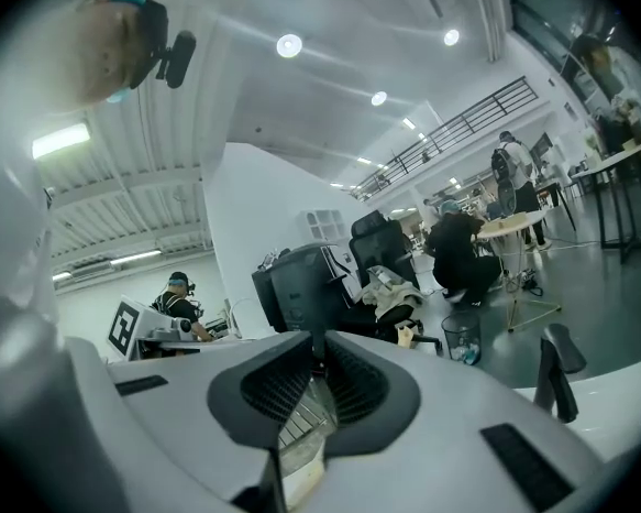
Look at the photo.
In this picture, how far from the camera is the point at (x=260, y=119)? Reply in plain English. Depth: 4.04 metres.
How far does the point at (x=395, y=152) lie from the point of view of this shot? Reply in plain English. It's about 5.58 metres away.
Kindly provide the distance between the point at (x=255, y=229) and the point at (x=260, y=119). Reply in plain English. Approximately 4.17 metres.
Say the depth of the point at (x=338, y=284). Reply in plain English. Approximately 1.44 metres.
Can you tell how far the point at (x=455, y=171) is from the camera? Reply in plain English. Its depth is about 4.06 metres.
Depth of the point at (x=255, y=229) from the viewer? Reply in plain English. Maybe 2.46 metres.
Measure how far the point at (x=257, y=260) and the point at (x=338, y=284) are from each other. Reply in plain English. ~1.38 metres
3 metres: is the point at (x=257, y=260) farther than that from the camera? Write 1 for yes and 0 for no. 0
